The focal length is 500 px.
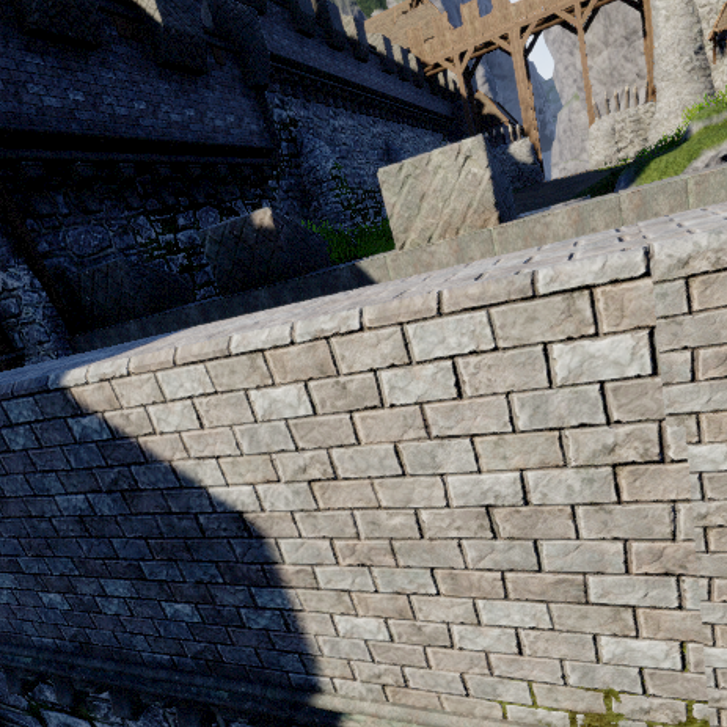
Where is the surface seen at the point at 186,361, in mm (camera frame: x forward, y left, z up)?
(2777, 940, -5)

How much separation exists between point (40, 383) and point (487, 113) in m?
50.1

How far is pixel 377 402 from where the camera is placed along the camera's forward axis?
2.36 metres

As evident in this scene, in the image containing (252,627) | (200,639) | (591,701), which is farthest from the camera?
(200,639)

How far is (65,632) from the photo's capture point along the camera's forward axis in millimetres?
4487

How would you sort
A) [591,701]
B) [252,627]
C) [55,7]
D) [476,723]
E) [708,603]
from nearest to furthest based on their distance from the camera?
[708,603], [591,701], [476,723], [252,627], [55,7]

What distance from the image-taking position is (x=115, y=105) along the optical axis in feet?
35.5

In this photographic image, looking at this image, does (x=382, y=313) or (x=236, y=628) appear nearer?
(x=382, y=313)

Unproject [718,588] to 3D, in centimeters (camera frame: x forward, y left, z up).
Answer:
(196, -151, -96)

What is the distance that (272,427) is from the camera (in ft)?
8.81

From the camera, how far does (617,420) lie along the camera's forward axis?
1926 mm

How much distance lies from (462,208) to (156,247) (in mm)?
8054

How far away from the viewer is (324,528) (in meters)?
2.78

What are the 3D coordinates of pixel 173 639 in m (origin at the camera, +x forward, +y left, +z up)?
(3.82, 1.46, -2.14)

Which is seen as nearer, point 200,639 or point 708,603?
point 708,603

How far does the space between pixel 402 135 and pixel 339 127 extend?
9.52 meters

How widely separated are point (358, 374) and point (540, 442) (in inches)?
34.4

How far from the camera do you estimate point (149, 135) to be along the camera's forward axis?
11397mm

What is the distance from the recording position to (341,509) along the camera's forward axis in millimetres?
2679

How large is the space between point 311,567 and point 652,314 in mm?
2263

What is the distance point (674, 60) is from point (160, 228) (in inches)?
1217

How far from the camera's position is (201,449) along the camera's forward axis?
296 centimetres
